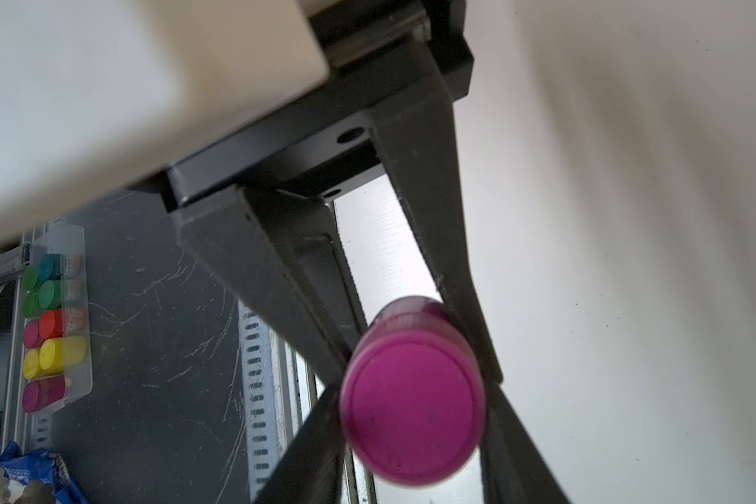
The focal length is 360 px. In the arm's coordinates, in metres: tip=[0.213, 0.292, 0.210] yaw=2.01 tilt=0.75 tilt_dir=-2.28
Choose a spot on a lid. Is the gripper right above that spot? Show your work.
Lid: pixel (411, 405)
Where the gripper would land: (403, 408)
Offset right in the picture ≈ 0.008 m
Offset up in the picture ≈ 0.004 m
Picture right, in the arm's axes = (cos(yaw), sin(yaw)) = (cos(2.01), sin(2.01)) = (-0.425, 0.905)
Picture up, in the arm's axes = (-sin(yaw), cos(yaw)) = (-0.905, -0.425)
Move = offset right × picture right + offset up × picture up = 0.008 × (-0.425, 0.905) + 0.004 × (-0.905, -0.425) = (-0.007, 0.006) m
New position = tip + move = (0.213, 0.292) + (-0.007, 0.006) = (0.206, 0.298) m
Length of the move = √((-0.007)² + 0.006²) = 0.009 m
Lined up (within 0.02 m)? 0.009 < 0.02, so yes
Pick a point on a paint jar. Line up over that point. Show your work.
Paint jar: pixel (405, 317)
Where the gripper would land: (403, 408)
Offset right in the picture ≈ 0.005 m
Offset up in the picture ≈ 0.022 m
Picture right, in the arm's axes = (cos(yaw), sin(yaw)) = (cos(2.01), sin(2.01)) = (-0.425, 0.905)
Picture up, in the arm's axes = (-sin(yaw), cos(yaw)) = (-0.905, -0.425)
Move = offset right × picture right + offset up × picture up = 0.005 × (-0.425, 0.905) + 0.022 × (-0.905, -0.425) = (-0.022, -0.005) m
New position = tip + move = (0.213, 0.292) + (-0.022, -0.005) = (0.191, 0.287) m
Length of the move = √((-0.022)² + (-0.005)²) = 0.023 m
Lined up before the move (within 0.02 m)? 0.023 ≥ 0.02, so no
